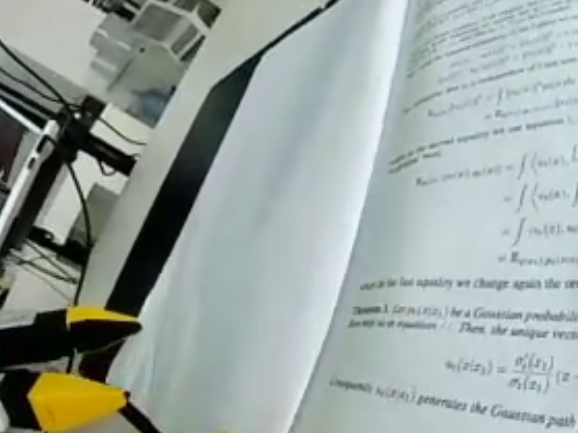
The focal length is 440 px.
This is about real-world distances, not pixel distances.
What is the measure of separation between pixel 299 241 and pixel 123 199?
1.402 feet

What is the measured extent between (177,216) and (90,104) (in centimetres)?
432.3

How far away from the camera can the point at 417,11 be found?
0.597ft

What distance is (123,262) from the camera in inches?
15.10

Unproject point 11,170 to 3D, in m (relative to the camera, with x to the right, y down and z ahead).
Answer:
(-0.457, -0.085, 0.623)

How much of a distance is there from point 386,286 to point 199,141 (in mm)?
301

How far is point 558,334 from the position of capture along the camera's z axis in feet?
0.250

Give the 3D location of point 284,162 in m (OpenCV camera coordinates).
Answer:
(-0.002, -0.028, 0.225)

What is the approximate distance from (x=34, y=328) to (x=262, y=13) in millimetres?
409

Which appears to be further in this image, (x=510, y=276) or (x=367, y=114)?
(x=367, y=114)

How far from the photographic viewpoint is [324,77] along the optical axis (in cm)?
23.8

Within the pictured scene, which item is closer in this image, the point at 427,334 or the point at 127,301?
the point at 427,334

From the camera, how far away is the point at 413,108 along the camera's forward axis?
0.152 metres

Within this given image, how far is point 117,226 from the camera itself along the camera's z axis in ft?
1.576

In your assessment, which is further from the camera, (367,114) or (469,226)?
(367,114)

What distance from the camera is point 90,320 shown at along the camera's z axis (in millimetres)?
249

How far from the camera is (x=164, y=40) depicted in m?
3.170

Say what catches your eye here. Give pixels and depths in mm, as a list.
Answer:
- printed page (545, 158): 99 mm
